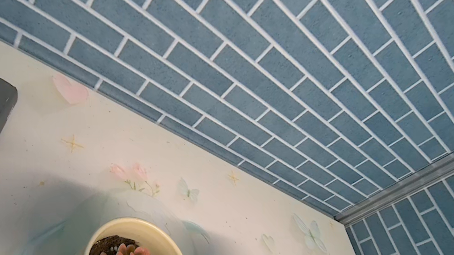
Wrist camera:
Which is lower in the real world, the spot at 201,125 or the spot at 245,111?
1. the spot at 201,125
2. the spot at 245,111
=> 1. the spot at 201,125
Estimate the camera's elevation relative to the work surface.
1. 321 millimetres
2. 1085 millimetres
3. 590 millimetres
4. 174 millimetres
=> 1. 321 millimetres
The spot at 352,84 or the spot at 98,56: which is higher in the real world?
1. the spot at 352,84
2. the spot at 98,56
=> 1. the spot at 352,84
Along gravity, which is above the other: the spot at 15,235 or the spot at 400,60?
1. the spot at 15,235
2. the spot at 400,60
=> 2. the spot at 400,60
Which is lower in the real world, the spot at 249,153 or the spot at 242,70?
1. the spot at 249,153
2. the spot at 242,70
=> 1. the spot at 249,153
